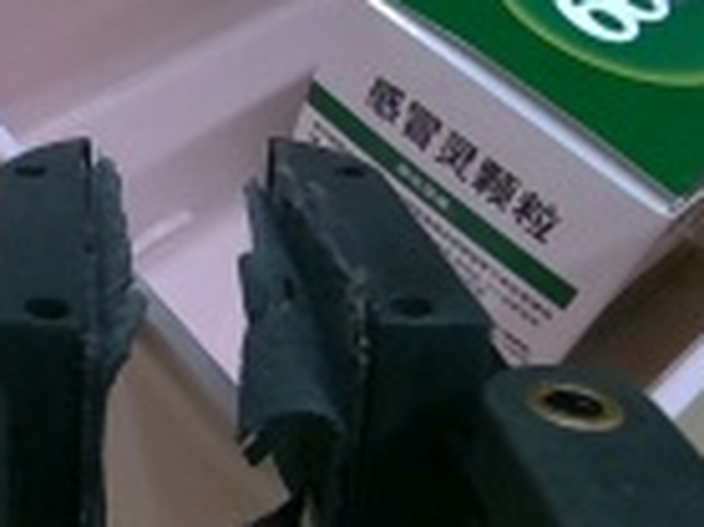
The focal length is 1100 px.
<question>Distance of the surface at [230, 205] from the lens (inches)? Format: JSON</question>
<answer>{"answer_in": 11.0}</answer>
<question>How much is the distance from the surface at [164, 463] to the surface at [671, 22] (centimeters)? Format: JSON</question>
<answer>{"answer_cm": 16.6}</answer>
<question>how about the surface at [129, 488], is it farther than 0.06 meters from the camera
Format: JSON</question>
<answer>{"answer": true}</answer>
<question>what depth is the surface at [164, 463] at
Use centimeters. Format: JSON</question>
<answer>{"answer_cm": 10.4}</answer>
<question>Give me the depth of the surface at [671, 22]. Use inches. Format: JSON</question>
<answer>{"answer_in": 9.2}</answer>
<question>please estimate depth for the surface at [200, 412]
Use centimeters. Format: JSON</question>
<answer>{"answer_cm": 9.2}</answer>
